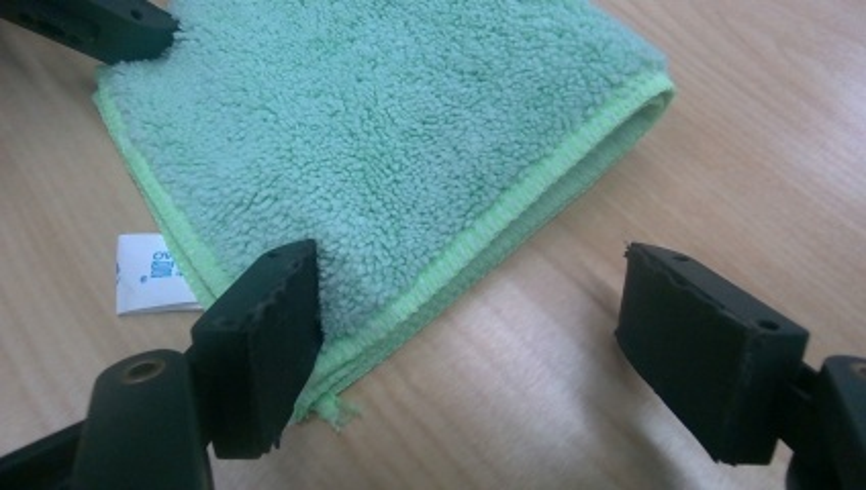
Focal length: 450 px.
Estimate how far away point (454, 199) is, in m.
0.092
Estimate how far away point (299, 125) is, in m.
0.105
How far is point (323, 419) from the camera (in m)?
0.098
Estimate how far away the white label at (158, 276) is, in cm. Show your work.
Physical size ≈ 1.9 cm
Edge pixels: (158, 233), (158, 311)
Apparent size = 311 - 233 = 78 px
Depth = focal length × physical size / apparent size = 450 × 1.9 / 78 = 11.0 cm
